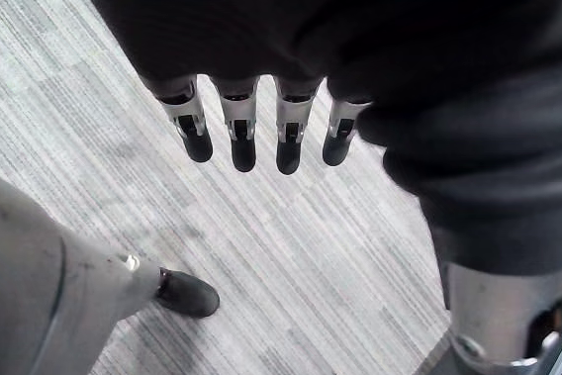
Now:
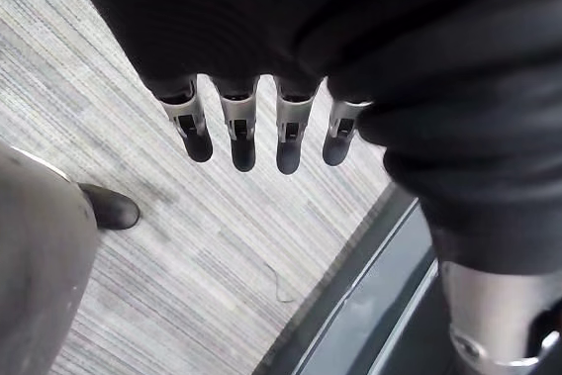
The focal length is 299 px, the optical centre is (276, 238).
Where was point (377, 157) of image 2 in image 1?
hidden
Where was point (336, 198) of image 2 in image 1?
[414, 308]
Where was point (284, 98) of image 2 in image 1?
on the gripper
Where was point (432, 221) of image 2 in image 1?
on the gripper
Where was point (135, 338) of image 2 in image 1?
out of view
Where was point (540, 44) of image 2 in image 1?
on the gripper
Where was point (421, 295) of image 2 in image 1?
out of view
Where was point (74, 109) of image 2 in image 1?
[182, 204]
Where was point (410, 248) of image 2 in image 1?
out of view
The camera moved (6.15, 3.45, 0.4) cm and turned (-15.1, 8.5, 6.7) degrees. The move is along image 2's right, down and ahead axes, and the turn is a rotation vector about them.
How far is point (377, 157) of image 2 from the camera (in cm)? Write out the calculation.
Same point in image 1: hidden, so can't triangulate
Depth by eye ~ 71.9 cm
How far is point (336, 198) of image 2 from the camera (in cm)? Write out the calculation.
Same point in image 1: (414, 308)
Lens distortion: small
With the camera's turn undone = (414, 308) rotated by (15.1, -8.5, -6.7) degrees = (363, 214)
Shift in x = 363 - 336 = 27 px
Pixels from centre = 363 - 276 = 87 px
Depth = (focal length * move right - pixels from centre * move ahead) / shift = (299 * 6.15 - 87 * 0.4) / 27 = (1838.85 - 34.8) / 27 = 1804.05 / 27 = 66.8 cm
